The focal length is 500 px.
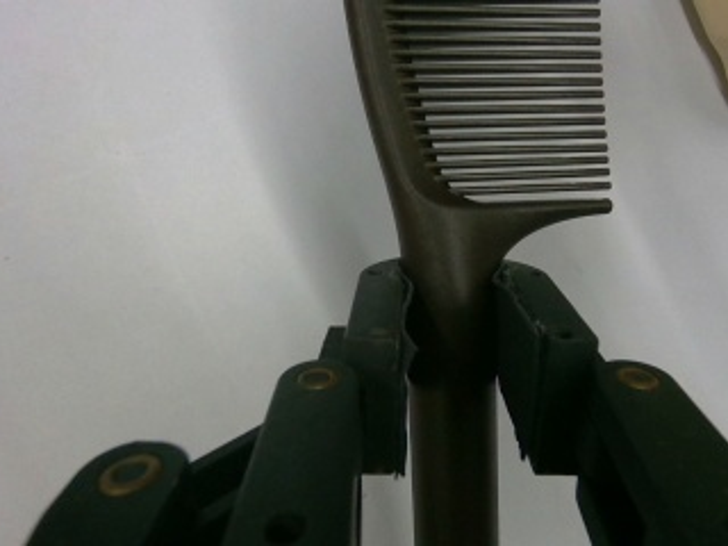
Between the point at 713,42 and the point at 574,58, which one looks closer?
the point at 574,58

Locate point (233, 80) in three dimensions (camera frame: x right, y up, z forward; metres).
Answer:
(-0.039, 0.058, 0.152)

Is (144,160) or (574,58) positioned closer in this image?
(574,58)

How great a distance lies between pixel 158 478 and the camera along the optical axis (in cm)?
5.3

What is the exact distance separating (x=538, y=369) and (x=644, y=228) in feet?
0.36

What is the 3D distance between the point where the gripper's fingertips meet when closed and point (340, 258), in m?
0.05

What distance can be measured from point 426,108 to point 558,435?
5.4 centimetres

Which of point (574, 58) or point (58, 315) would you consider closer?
point (574, 58)

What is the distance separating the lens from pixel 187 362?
148 millimetres

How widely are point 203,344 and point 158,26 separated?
0.313ft

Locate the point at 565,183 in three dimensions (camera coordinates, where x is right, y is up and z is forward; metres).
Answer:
(0.035, 0.016, 0.083)

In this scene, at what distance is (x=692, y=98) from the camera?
15.2cm

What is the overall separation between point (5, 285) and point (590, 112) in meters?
0.16

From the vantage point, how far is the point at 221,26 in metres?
0.15

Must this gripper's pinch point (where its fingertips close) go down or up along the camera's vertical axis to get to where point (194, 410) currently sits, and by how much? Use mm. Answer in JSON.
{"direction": "down", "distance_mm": 33}

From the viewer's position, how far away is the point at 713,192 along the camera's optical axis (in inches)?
5.94

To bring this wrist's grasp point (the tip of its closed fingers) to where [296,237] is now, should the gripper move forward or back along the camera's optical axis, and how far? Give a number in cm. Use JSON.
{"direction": "forward", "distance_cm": 3.8}

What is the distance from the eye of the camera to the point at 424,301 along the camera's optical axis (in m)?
0.08

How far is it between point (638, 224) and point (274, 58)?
0.12m

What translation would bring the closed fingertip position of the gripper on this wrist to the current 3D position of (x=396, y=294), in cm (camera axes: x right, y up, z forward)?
(-1.4, 0.3, -3.2)

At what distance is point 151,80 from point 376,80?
0.329 feet

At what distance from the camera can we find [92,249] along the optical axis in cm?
14.9

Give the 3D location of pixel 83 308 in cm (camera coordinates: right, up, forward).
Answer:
(-8.0, -1.0, 14.8)

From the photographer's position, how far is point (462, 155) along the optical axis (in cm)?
8.1

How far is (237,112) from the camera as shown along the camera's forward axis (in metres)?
0.15
